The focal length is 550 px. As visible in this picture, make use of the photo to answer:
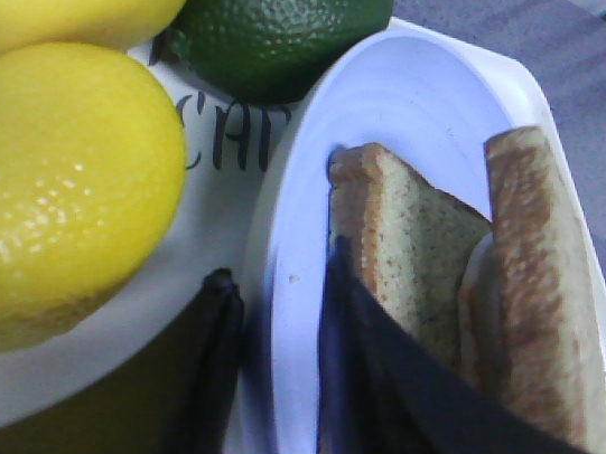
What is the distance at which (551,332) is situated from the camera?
13.6 cm

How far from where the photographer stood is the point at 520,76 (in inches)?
15.24

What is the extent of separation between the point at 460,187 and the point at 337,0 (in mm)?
108

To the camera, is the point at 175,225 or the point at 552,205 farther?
the point at 175,225

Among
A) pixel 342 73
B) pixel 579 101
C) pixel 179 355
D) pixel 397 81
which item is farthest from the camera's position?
pixel 579 101

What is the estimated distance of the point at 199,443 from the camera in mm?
84

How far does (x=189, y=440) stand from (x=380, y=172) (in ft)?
0.379

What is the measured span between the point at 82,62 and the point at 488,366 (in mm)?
133

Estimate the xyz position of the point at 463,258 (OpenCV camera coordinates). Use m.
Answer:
(0.053, 0.010, 0.184)

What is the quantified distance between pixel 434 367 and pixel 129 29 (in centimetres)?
11.6

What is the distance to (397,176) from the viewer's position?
0.176 m

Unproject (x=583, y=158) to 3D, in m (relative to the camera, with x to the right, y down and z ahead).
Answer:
(0.232, -0.057, 0.460)

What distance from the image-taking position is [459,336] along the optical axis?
6.80 inches

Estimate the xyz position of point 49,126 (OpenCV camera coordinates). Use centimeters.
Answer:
(-5.2, -2.1, 11.2)

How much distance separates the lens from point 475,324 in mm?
170

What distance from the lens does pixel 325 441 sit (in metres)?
0.161

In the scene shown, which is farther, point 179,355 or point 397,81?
point 397,81

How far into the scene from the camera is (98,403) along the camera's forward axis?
7.0 centimetres

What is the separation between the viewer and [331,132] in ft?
0.613

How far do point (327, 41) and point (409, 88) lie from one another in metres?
0.053

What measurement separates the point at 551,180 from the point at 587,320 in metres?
0.037

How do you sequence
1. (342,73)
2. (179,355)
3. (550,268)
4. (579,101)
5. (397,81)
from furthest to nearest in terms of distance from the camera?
(579,101) > (397,81) > (342,73) > (550,268) > (179,355)

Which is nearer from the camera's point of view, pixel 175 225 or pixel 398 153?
pixel 175 225
